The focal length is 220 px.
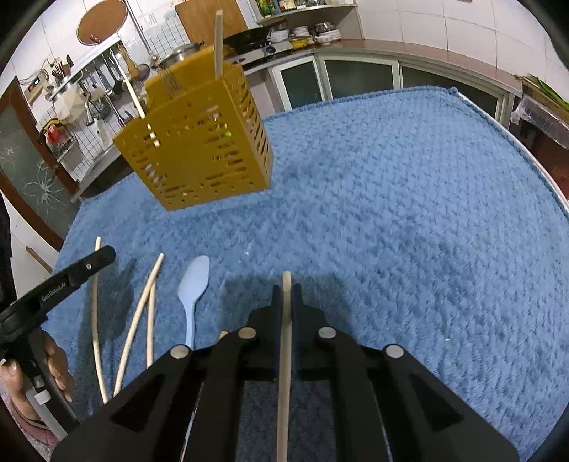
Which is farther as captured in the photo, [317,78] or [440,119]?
[317,78]

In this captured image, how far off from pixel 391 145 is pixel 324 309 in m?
0.21

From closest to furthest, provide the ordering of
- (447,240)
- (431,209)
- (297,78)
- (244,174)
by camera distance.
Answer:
(447,240) → (431,209) → (244,174) → (297,78)

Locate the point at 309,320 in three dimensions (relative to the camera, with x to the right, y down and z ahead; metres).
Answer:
(0.010, 0.035, 0.083)

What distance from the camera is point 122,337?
0.17 m

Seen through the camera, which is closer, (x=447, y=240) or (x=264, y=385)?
(x=264, y=385)

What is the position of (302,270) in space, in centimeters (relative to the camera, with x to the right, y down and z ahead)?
(1.4, 2.9, 16.6)

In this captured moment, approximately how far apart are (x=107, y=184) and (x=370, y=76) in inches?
56.22

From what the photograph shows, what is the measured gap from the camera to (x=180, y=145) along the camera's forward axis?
18.8cm

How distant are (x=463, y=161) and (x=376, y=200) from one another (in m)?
0.14

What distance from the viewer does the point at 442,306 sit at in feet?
0.39

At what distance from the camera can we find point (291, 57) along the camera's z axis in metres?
0.91

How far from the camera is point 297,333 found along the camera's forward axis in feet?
0.25

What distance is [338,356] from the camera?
60 millimetres

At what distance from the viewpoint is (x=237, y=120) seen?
172 millimetres

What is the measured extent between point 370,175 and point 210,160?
6.47 inches

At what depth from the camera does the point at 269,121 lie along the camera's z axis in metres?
0.35

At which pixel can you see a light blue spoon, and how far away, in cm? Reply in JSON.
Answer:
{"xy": [194, 281], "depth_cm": 18.0}
